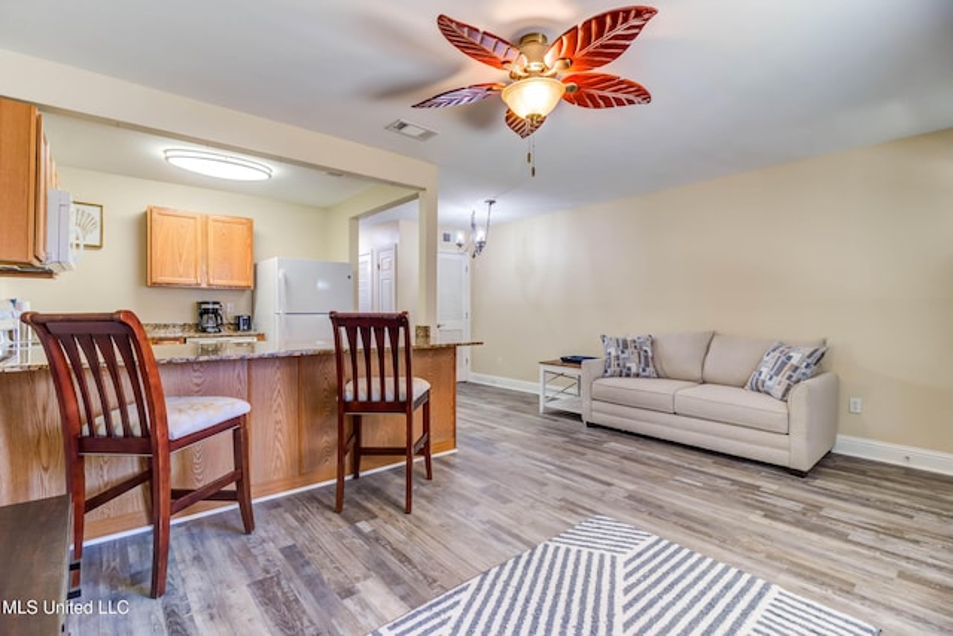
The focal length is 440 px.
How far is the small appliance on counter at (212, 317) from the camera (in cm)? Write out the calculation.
Opposite edges: (210, 300), (210, 333)
Actual span ≈ 34.2 cm
Apparent span = 333 - 300 = 33 px
Depth = focal length · actual span / apparent span = 440 · 34.2 / 33 = 456.0 cm
